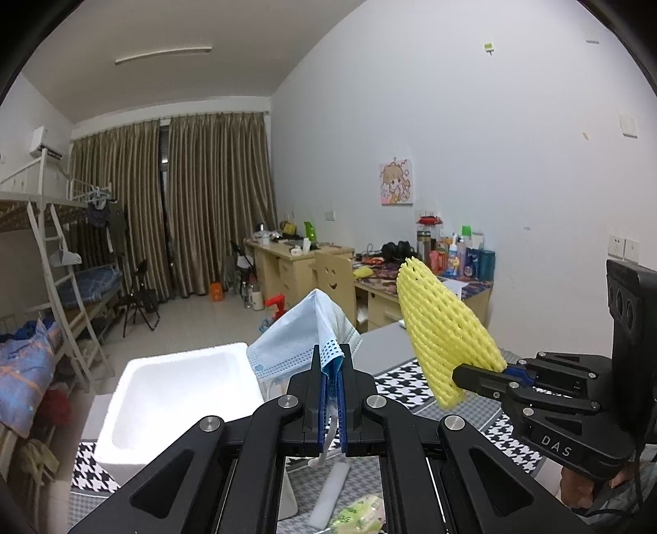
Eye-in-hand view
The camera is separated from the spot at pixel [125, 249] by 264cm.
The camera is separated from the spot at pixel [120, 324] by 232cm.
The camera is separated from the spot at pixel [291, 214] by 320cm.
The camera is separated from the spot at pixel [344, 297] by 126cm.
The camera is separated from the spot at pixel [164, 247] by 303cm.
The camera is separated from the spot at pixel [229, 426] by 7cm.
